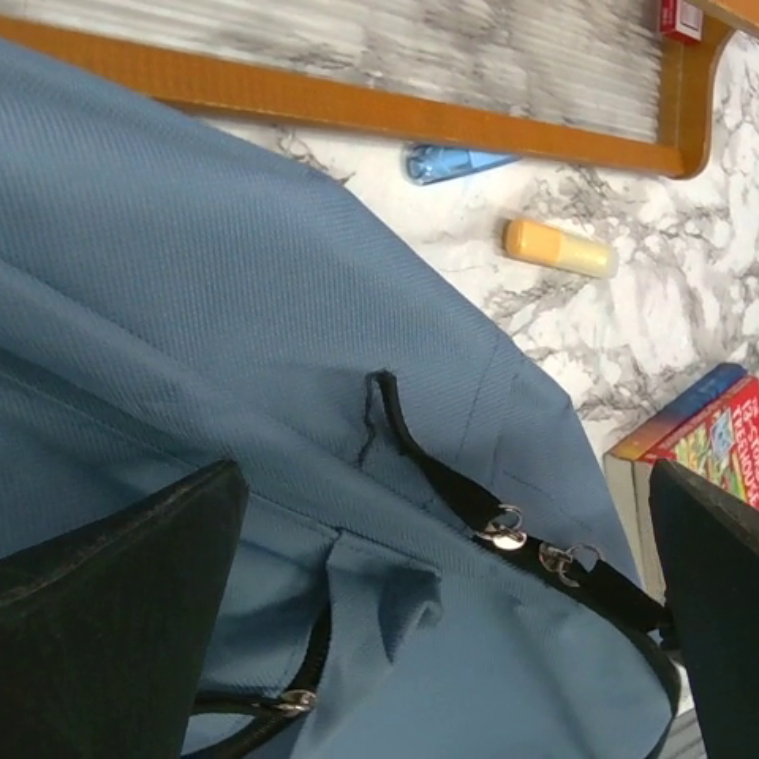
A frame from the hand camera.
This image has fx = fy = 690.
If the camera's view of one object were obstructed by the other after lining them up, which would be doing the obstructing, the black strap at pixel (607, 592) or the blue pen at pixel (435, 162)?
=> the black strap
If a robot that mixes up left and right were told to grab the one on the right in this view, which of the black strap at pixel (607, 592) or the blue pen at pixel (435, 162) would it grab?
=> the blue pen
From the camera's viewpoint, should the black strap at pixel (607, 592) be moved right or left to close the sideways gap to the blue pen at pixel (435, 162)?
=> left
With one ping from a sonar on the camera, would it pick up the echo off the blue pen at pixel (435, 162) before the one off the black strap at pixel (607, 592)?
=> no
